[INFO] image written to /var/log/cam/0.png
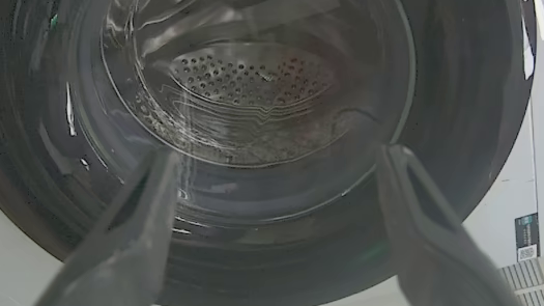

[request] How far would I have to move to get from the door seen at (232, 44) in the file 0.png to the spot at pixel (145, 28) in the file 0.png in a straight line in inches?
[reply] 3.3
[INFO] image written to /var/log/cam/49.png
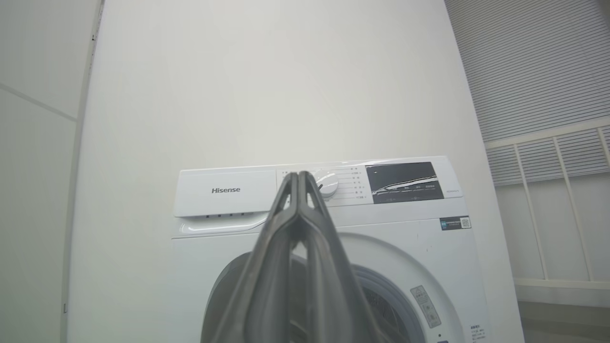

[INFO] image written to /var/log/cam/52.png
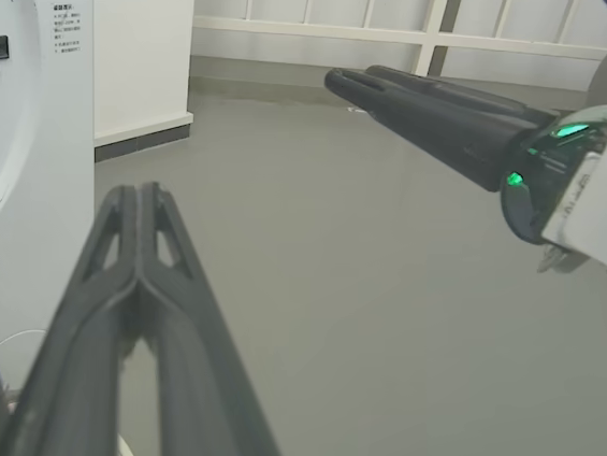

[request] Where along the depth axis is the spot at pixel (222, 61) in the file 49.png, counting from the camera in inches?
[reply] 47.2
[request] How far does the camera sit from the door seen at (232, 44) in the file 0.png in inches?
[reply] 19.4
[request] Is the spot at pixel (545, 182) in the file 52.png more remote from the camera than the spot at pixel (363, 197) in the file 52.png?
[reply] No.
